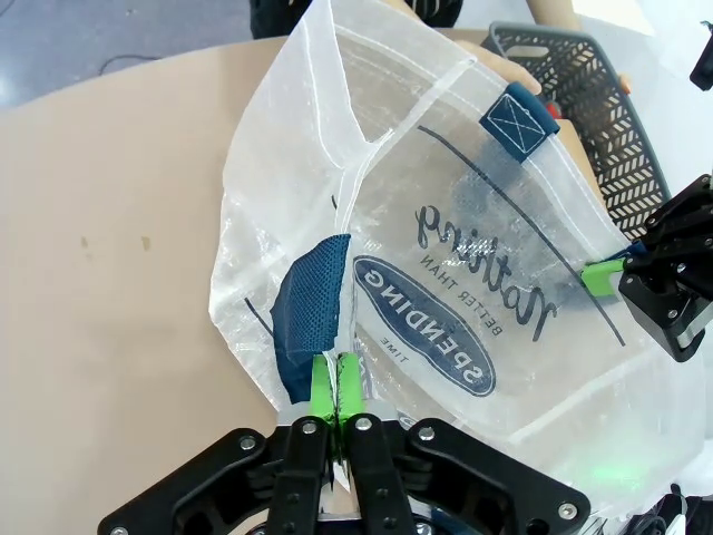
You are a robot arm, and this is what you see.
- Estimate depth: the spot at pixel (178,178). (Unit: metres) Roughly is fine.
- about 0.33 metres
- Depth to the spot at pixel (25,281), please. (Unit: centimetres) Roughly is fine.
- about 27 centimetres
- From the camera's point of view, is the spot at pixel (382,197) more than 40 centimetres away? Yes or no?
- no
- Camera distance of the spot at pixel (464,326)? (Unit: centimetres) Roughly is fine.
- about 23 centimetres
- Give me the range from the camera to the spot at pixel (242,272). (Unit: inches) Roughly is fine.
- about 13 inches
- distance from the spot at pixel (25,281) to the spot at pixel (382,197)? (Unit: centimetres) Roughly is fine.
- about 32 centimetres
